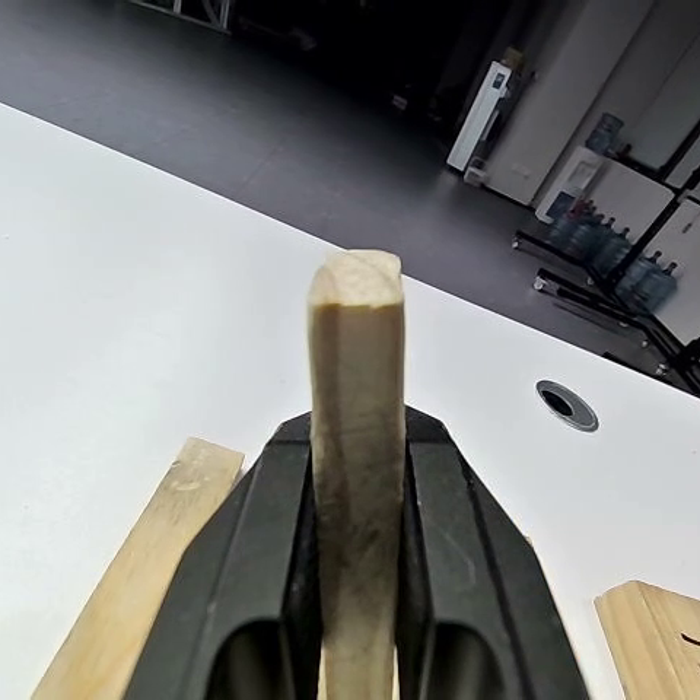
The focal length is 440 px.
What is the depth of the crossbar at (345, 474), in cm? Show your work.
Actual size: about 1.3 cm
Edge pixels: (312, 474), (403, 474)
Size in pixels = 403 - 312 = 91 px
Distance = focal length * actual size / size in pixels = 440 * 1.3 / 91 = 6.3 cm
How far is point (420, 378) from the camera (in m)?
0.32
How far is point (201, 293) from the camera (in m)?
0.29
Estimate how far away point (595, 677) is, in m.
0.19
